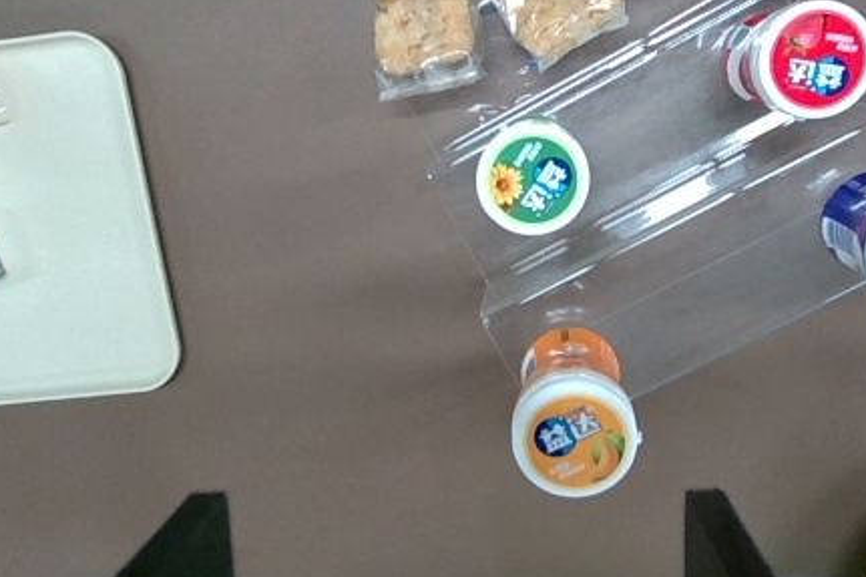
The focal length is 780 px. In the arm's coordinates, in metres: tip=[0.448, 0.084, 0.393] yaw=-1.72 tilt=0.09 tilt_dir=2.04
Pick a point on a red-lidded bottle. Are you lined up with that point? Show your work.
Red-lidded bottle: pixel (806, 59)
Where the gripper would land: (544, 204)
Gap right in the image ≈ 0.130 m
Gap up in the image ≈ 0.091 m
Image right, in the arm's axes = (cos(yaw), sin(yaw)) = (cos(-1.72), sin(-1.72)) = (-0.149, -0.989)
Image up, in the arm's axes = (-sin(yaw), cos(yaw)) = (0.989, -0.149)
Move = gap right × image right + gap up × image up = 0.130 × (-0.149, -0.989) + 0.091 × (0.989, -0.149) = (0.071, -0.142) m
Goal = tip + move = (0.448, 0.084) + (0.071, -0.142) = (0.519, -0.058) m
Length of the move = √(0.071² + (-0.142)²) = 0.159 m
Lined up (within 0.02 m)? 0.159 ≥ 0.02, so no
